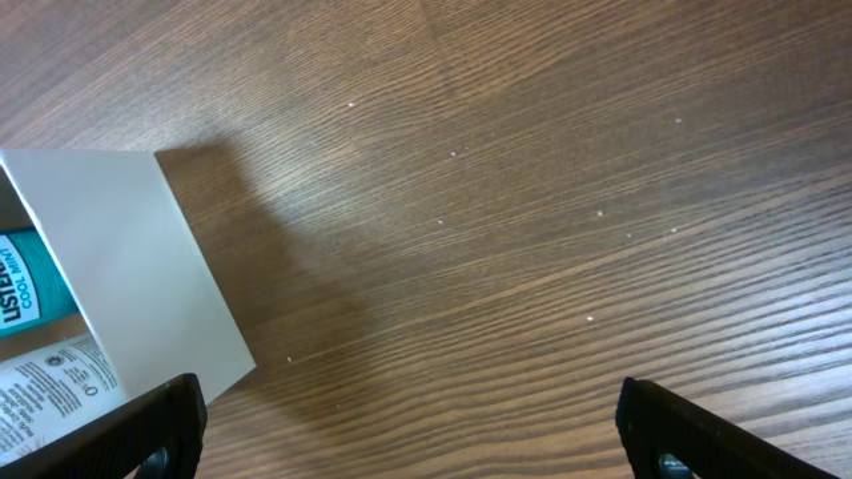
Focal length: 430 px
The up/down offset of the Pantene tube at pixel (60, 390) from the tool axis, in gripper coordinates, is 9.5 cm down.
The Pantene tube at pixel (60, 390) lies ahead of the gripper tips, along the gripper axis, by 9.9 cm.
